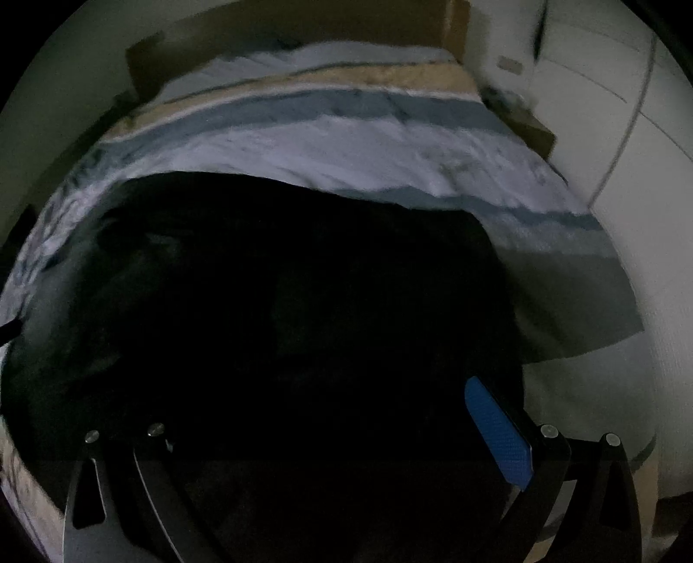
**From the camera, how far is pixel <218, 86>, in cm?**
~77.7 cm

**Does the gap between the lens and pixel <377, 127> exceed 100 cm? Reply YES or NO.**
NO

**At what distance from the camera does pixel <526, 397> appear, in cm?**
~20.7 cm

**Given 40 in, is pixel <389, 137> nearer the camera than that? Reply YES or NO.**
YES

